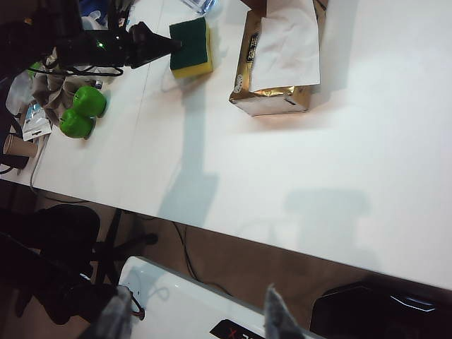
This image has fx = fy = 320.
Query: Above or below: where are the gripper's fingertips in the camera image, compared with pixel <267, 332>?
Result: above
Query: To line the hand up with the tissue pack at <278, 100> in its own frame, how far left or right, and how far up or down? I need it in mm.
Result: 62 millimeters right; 55 millimeters down
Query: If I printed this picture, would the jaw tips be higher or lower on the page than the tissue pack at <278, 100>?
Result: lower
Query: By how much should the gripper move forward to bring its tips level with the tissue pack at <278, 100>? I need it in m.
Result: ~0.324 meters
